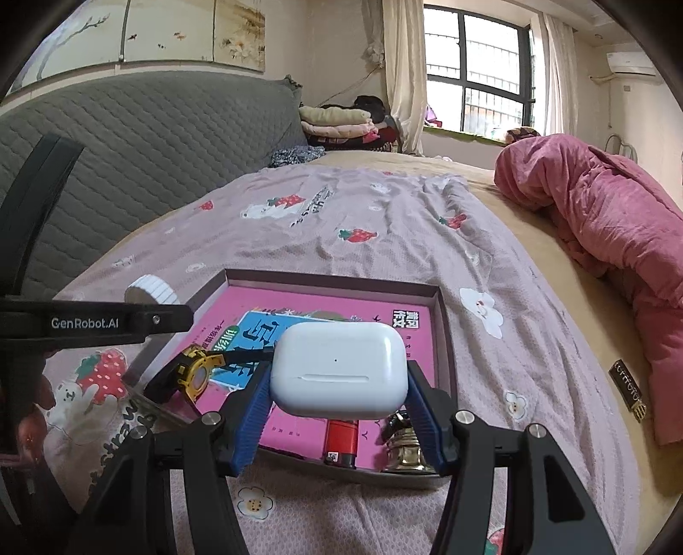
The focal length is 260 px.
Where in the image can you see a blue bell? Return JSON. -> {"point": null}
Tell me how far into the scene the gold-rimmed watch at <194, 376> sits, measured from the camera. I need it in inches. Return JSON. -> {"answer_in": 7.9}
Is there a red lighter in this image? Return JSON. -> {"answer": true}
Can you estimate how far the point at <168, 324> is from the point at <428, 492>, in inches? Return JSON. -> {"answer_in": 8.4}
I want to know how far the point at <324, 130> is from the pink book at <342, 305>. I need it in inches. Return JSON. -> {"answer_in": 68.1}
